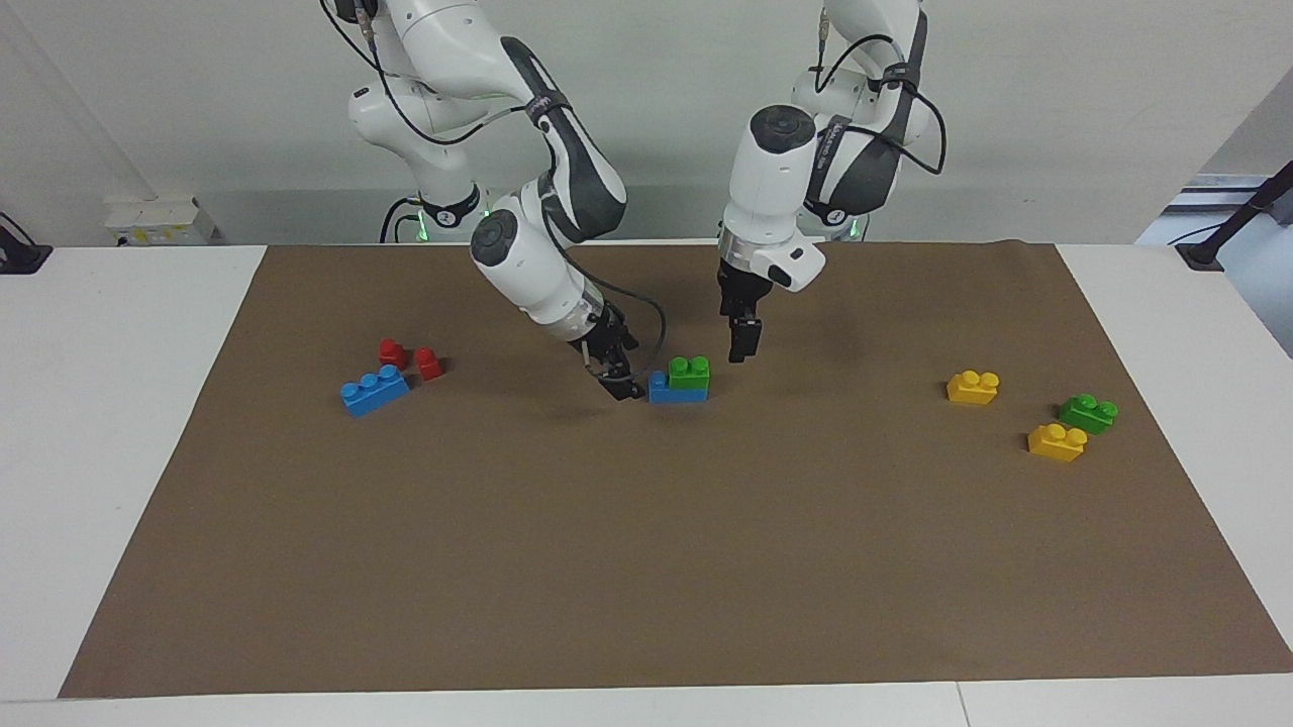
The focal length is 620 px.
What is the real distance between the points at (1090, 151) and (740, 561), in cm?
182.1
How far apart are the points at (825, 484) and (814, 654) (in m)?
0.248
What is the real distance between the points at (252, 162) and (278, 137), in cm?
13.3
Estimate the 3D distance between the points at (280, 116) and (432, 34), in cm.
122.4
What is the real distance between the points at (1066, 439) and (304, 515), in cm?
115.2
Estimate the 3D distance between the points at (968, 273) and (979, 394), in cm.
30.7
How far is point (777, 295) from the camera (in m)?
1.170
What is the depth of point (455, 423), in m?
1.001
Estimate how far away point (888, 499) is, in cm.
93.5
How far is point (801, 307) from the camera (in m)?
1.153
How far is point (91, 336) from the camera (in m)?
1.079
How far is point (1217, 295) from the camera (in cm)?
121.1
